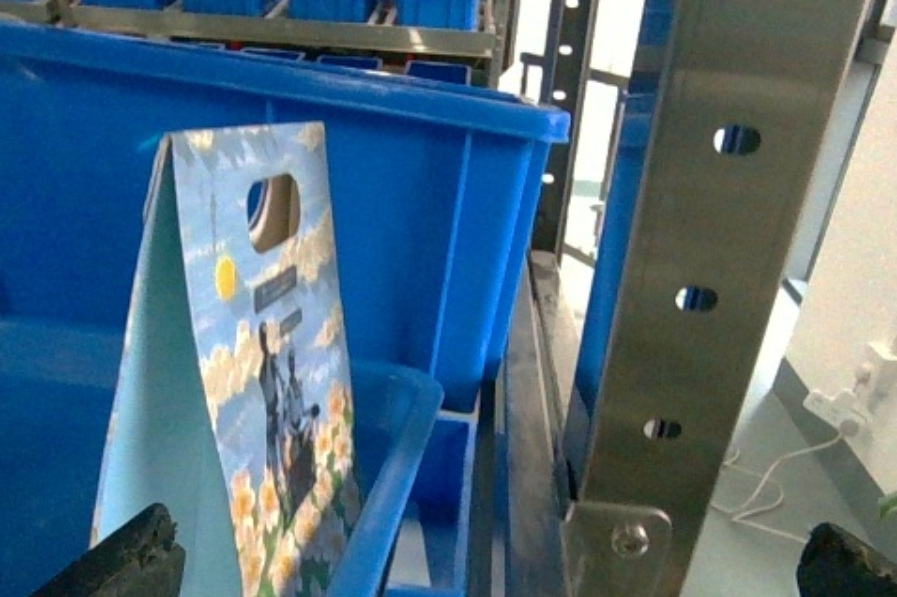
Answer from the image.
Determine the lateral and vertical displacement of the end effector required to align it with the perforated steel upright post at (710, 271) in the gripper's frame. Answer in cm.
Right by 7.6cm, then down by 2.0cm
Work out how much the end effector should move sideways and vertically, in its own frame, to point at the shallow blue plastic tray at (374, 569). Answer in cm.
Left by 2.5cm, then down by 10.1cm
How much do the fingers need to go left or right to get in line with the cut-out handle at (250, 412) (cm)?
Left by 5.8cm
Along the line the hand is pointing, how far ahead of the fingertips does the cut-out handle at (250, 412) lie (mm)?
Approximately 95mm
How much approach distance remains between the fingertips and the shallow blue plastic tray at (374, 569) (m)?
Approximately 0.090m
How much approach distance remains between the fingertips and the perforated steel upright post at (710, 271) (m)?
Approximately 0.135m
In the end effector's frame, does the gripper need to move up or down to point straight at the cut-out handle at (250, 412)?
Down
